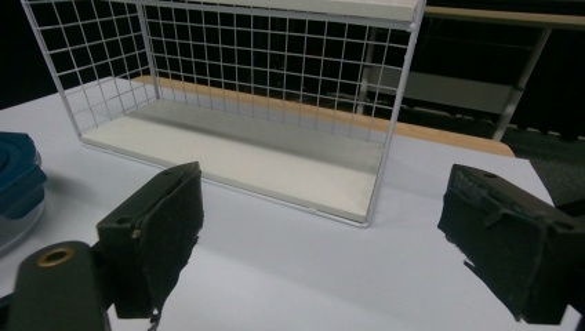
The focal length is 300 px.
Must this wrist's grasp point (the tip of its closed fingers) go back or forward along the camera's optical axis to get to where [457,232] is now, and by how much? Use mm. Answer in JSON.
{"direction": "back", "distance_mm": 27}

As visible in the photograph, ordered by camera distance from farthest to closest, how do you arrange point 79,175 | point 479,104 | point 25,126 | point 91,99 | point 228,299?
point 479,104, point 91,99, point 25,126, point 79,175, point 228,299

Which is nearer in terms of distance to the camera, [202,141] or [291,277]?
[291,277]

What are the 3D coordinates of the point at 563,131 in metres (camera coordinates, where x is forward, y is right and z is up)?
(1.904, 1.736, 0.214)

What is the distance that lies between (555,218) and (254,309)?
0.209 m

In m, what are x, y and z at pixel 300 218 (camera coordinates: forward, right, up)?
(0.312, 0.008, -0.056)

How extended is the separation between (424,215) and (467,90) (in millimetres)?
1290

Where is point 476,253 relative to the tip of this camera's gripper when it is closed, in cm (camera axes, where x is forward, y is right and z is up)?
(-3.4, 4.0, -1.7)

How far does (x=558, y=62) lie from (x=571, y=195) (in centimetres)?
81.3

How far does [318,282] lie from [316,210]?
0.084m

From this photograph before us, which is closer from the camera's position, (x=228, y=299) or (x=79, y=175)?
(x=228, y=299)

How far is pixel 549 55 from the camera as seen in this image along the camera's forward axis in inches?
67.53

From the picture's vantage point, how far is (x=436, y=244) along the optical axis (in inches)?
11.38

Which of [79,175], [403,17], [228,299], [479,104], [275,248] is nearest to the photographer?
[403,17]

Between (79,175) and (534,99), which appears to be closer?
(79,175)

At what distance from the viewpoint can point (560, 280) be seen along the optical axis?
62 mm

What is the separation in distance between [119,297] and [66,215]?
0.981 ft

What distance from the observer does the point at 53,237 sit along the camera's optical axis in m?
0.274

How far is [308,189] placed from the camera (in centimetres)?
33.4

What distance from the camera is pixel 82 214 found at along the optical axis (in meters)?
0.301

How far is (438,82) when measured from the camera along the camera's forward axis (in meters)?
1.370

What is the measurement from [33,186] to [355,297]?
28.9cm

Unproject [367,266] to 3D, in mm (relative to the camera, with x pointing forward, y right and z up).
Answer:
(264, 67, -90)

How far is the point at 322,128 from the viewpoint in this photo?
0.462 meters

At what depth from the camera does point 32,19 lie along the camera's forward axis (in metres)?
0.332

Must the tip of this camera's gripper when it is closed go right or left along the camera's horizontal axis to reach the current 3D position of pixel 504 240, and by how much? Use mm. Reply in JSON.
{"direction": "right", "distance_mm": 41}

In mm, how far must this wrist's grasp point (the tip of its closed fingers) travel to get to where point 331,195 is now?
219
